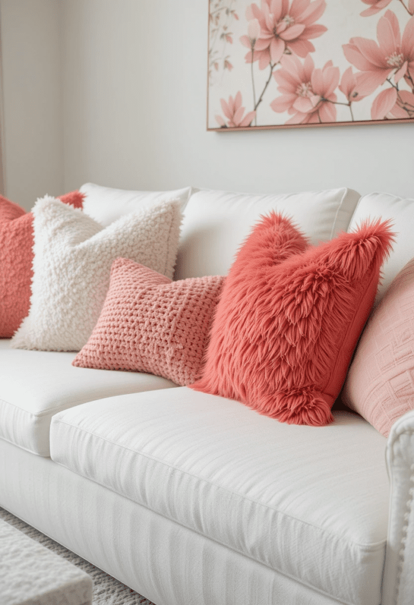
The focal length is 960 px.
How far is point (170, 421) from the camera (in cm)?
231.0
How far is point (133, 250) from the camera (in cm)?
296.2
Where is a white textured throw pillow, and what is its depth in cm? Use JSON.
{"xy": [87, 267], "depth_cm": 292.5}
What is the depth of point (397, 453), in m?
1.914
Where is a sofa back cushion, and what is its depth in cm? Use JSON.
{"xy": [238, 217], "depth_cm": 293.3}
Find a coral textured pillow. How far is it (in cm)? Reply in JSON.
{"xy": [293, 322], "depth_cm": 235.6}
